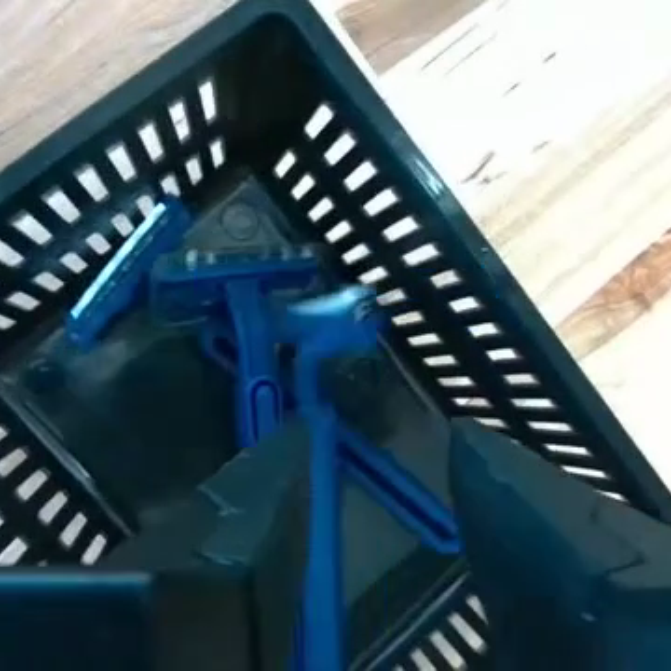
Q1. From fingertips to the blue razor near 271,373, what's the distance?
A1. 3.2 cm

